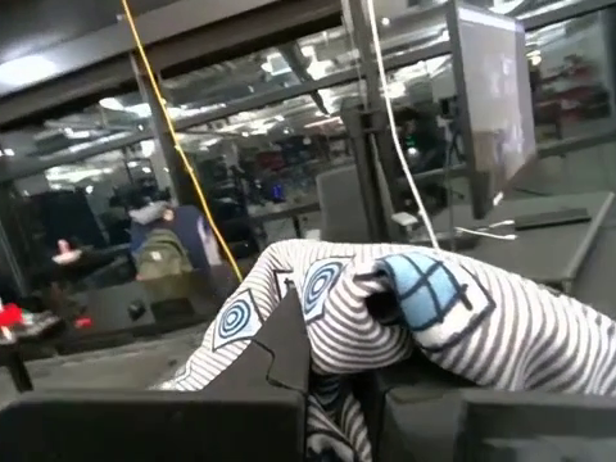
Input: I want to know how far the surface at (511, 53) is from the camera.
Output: 0.99 m
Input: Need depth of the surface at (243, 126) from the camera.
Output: 3.27 m
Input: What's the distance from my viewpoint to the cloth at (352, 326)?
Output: 0.07 m
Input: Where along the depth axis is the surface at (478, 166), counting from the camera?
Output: 0.77 m
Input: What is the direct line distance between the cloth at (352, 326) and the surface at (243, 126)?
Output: 3.35 m
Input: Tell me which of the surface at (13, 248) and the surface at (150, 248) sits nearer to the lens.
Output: the surface at (150, 248)
